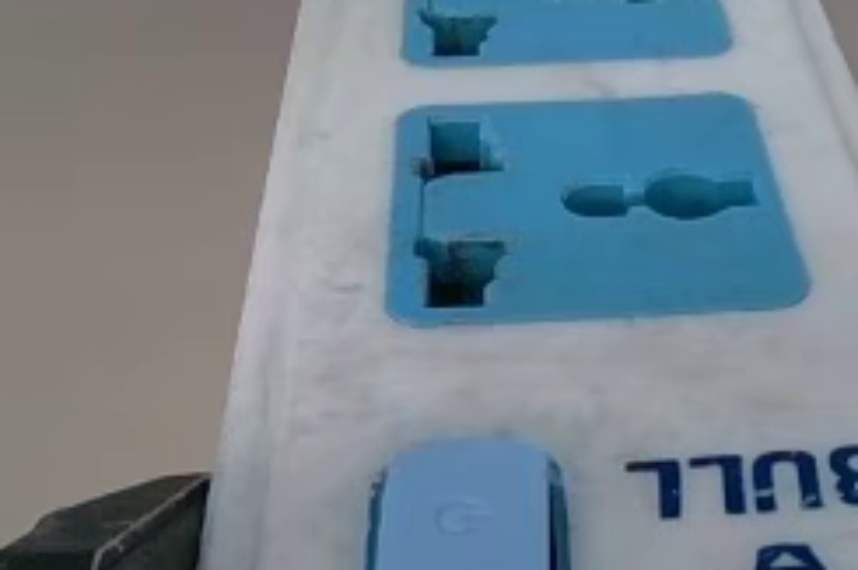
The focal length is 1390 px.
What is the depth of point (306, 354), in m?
0.099
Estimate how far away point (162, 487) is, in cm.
9.1
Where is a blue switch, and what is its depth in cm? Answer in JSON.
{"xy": [464, 564], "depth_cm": 7.8}
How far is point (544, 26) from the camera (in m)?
0.134
